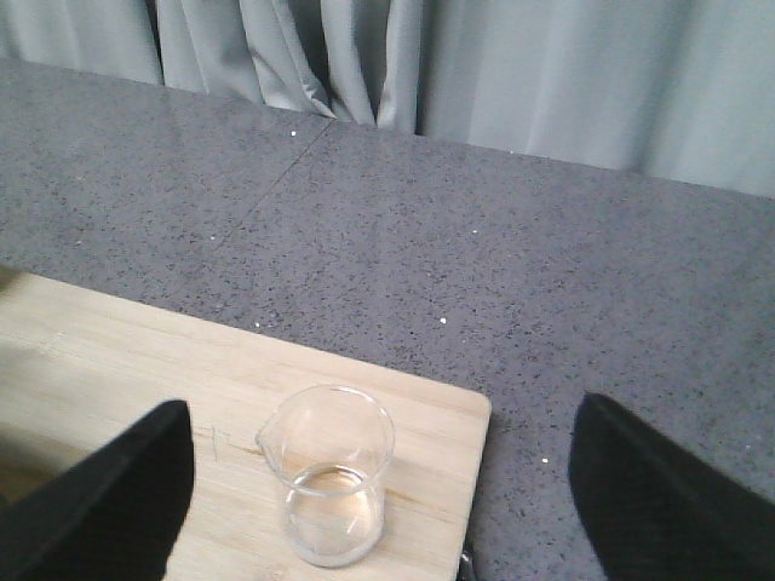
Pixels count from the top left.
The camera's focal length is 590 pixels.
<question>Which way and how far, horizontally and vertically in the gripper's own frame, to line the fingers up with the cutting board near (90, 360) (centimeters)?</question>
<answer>left 16.1 cm, down 8.5 cm</answer>
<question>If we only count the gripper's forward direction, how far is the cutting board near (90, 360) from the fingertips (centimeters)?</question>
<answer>19.1 cm</answer>
